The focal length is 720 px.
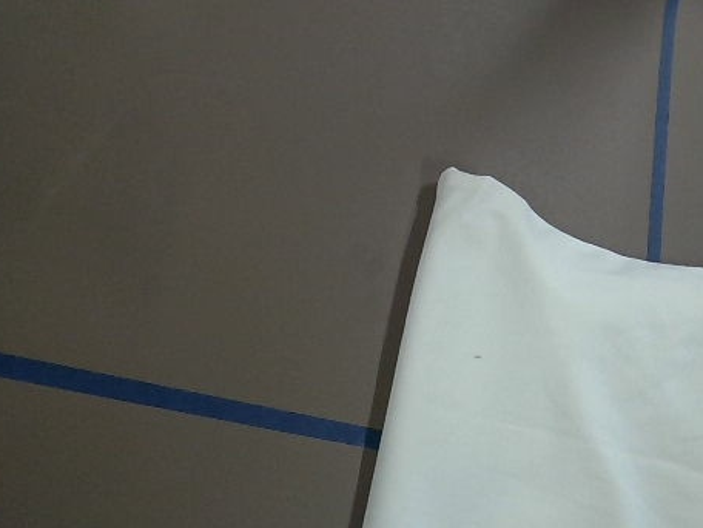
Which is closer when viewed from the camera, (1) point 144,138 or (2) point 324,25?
(1) point 144,138

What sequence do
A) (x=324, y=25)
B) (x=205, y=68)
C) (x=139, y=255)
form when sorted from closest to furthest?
(x=139, y=255) < (x=205, y=68) < (x=324, y=25)

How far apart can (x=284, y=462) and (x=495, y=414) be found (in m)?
0.115

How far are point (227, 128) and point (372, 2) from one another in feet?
0.391

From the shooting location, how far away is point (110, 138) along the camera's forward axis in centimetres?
35.3

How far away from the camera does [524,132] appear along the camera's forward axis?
426 millimetres

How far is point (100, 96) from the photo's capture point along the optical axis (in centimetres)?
35.7

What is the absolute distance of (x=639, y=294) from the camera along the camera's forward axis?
41.9 cm

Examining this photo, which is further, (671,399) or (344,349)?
(671,399)

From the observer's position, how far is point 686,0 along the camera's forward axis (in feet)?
1.618

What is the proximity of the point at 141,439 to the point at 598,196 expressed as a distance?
29.3 centimetres

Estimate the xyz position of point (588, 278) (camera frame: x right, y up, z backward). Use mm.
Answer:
(139, -8, -412)

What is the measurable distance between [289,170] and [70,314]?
0.126m

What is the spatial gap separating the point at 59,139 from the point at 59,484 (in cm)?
15.6

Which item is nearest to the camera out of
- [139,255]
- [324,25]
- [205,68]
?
[139,255]

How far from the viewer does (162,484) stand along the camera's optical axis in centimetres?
32.0

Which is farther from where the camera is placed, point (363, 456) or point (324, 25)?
point (324, 25)

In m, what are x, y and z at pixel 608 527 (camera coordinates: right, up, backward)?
(0.138, -0.142, -0.375)

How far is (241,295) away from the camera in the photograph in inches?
13.85

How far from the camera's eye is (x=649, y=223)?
43.9cm

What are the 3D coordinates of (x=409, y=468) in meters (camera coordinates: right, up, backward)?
(0.029, -0.101, -0.351)

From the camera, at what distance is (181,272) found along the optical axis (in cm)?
34.6

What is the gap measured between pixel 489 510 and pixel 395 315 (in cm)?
11.0
